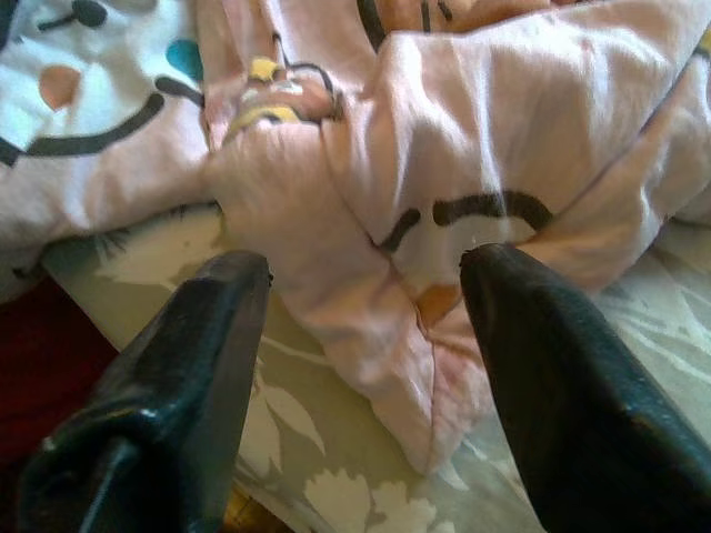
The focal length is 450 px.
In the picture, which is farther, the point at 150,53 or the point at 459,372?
the point at 150,53

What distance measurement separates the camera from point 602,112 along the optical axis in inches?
6.06

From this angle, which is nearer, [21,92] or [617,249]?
[617,249]

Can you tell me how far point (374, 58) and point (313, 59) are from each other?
0.110ft

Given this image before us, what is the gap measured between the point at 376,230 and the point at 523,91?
70mm

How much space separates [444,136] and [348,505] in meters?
0.18

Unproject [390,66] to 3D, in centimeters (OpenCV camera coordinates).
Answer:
(1.5, -7.1, 15.8)

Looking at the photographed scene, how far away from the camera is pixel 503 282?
0.268 ft

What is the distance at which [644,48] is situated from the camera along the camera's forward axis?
15.7 centimetres

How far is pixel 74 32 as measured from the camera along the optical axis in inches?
9.83

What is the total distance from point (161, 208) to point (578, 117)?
0.670ft

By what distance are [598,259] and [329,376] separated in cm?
12.9

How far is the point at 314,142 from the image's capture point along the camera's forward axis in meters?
0.15

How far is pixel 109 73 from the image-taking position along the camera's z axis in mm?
243

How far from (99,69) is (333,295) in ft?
0.62

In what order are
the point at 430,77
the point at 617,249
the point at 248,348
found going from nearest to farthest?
the point at 248,348, the point at 430,77, the point at 617,249

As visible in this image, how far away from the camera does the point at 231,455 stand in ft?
0.24

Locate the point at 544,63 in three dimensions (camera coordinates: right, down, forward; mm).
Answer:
(69, -70, 155)

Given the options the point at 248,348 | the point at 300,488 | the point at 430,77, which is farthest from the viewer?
the point at 300,488

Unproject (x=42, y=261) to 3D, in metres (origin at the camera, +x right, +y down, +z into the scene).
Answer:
(-0.184, -0.002, 0.268)

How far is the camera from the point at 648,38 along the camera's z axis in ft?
0.53

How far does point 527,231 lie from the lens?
0.573 feet

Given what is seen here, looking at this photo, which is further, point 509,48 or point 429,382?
point 429,382
